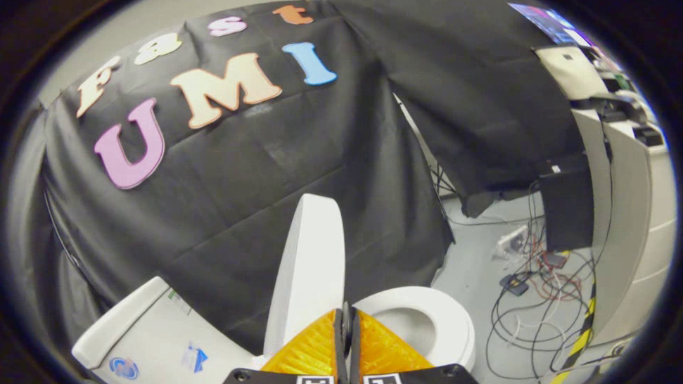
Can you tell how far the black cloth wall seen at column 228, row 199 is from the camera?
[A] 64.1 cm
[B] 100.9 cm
[A]
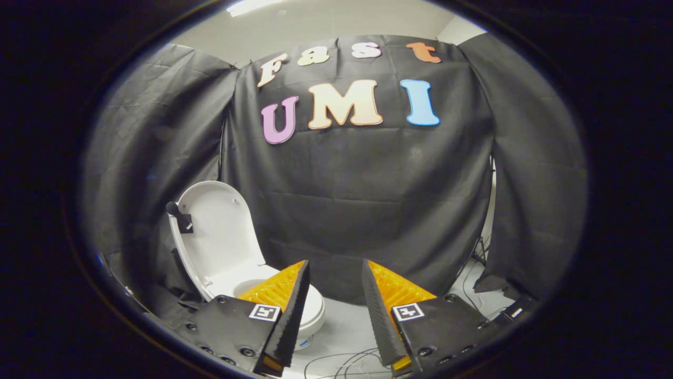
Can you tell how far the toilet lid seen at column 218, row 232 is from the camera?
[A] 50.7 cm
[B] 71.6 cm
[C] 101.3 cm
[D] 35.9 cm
[A]
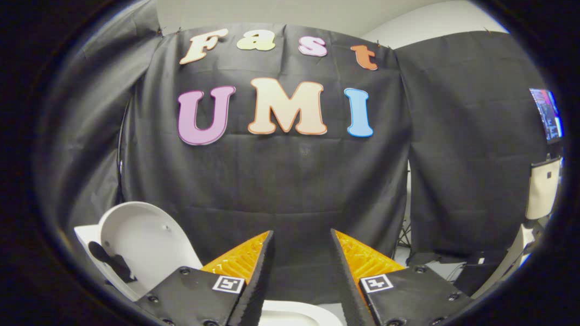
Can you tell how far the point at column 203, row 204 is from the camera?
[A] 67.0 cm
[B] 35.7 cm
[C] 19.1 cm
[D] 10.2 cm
[A]
